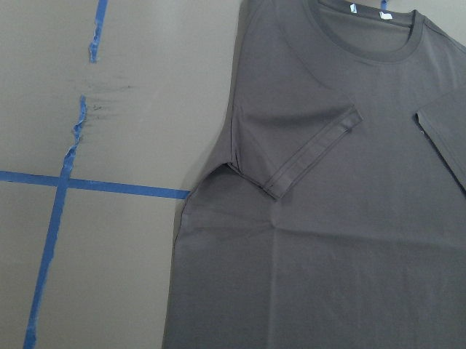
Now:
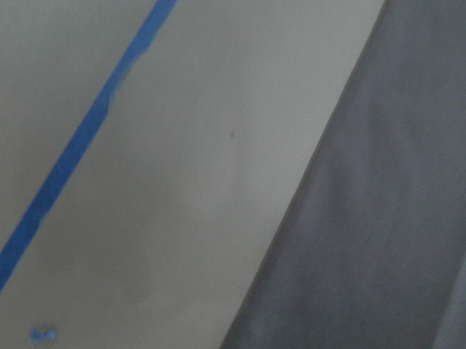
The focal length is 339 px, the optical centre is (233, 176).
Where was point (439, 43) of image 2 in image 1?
[213, 293]
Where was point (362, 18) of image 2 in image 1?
[159, 302]
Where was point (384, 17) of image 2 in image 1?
[173, 293]
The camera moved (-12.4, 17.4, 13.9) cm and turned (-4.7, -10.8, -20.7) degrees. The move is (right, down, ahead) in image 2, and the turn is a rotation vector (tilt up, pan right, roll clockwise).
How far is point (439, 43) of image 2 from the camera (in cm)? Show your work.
Match in image 1: (213, 293)
Lens distortion: small
With the camera's turn undone = (213, 293) rotated by (4.7, 10.8, 20.7) degrees = (241, 260)
Shift in y = 260 - 43 = 217 px
Pixels from centre = 260 - 176 = 84 px
Depth = (focal length * move down - pixels from centre * move ahead) / shift = (339 * 17.4 - 84 * 13.9) / 217 = (5898.6 - 1167.6) / 217 = 4731 / 217 = 21.8 cm
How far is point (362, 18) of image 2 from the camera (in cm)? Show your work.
Match in image 1: (159, 302)
Lens distortion: small
With the camera's turn undone = (159, 302) rotated by (4.7, 10.8, 20.7) degrees = (191, 247)
Shift in y = 247 - 18 = 229 px
Pixels from centre = 247 - 176 = 71 px
Depth = (focal length * move down - pixels from centre * move ahead) / shift = (339 * 17.4 - 71 * 13.9) / 229 = (5898.6 - 986.9) / 229 = 4911.7 / 229 = 21.4 cm
